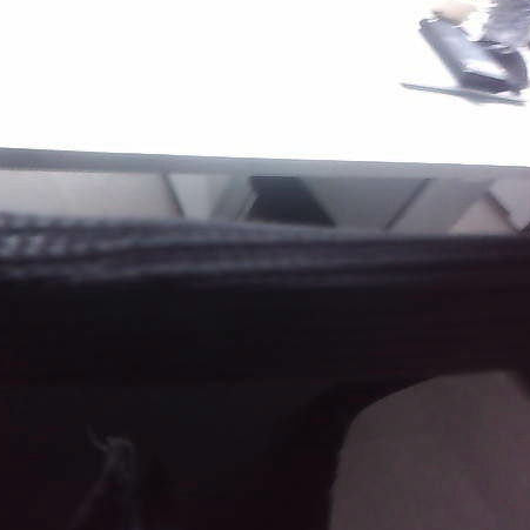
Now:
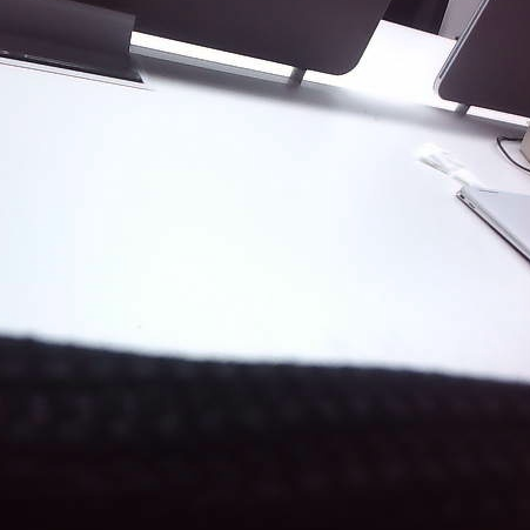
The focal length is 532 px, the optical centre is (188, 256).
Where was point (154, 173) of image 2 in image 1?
out of view
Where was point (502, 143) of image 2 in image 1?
out of view
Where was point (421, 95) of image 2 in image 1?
out of view
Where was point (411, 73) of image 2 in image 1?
out of view
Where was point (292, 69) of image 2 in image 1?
out of view
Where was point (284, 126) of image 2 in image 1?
out of view
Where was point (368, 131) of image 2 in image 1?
out of view
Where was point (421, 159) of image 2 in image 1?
out of view
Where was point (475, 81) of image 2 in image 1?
out of view
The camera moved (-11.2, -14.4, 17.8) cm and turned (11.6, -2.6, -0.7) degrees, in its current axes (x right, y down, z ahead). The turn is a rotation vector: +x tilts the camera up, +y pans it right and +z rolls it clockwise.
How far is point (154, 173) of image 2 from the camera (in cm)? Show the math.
In image 1: out of view, so can't triangulate
Depth ≈ 54.0 cm
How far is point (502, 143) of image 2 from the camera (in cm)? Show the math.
In image 1: out of view, so can't triangulate
Depth ≈ 100.3 cm
